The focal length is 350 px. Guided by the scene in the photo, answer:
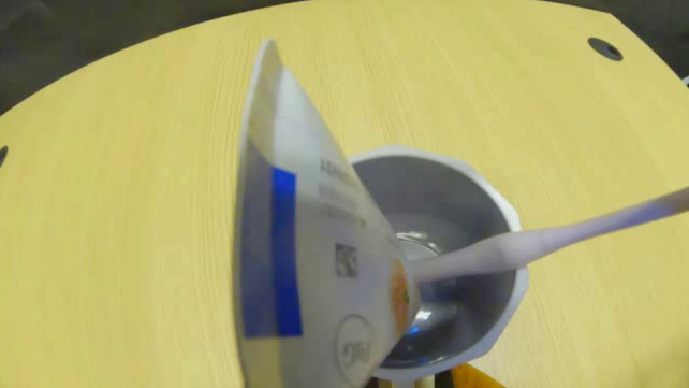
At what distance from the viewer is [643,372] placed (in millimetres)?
146

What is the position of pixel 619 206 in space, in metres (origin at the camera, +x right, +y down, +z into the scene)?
(0.225, 0.008, 0.217)

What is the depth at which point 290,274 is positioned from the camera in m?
0.047

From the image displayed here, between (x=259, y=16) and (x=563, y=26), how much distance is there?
408 millimetres

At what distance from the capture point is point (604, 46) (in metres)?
0.332

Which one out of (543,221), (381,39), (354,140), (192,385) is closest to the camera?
(192,385)

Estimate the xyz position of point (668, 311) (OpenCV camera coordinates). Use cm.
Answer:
(25.4, 10.3, 16.6)

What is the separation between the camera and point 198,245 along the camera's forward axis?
0.227 metres

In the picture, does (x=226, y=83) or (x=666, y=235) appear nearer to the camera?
(x=666, y=235)

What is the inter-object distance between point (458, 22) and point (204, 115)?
30.4cm

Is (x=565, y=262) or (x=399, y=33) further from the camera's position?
(x=399, y=33)

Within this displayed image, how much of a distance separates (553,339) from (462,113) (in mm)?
214

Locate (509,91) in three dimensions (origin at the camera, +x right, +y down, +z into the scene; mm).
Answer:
(150, -113, 284)

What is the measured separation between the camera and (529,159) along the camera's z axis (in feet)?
0.805

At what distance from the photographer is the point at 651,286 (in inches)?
7.04

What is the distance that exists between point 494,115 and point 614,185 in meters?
0.128

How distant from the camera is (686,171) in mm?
227

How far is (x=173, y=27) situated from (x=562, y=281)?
584 mm

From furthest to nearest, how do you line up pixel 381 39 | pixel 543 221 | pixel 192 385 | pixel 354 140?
pixel 381 39 > pixel 354 140 > pixel 543 221 > pixel 192 385

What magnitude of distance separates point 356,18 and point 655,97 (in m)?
0.389

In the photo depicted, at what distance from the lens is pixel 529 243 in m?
0.083

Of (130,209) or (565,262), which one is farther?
(130,209)

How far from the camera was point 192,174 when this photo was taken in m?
0.257
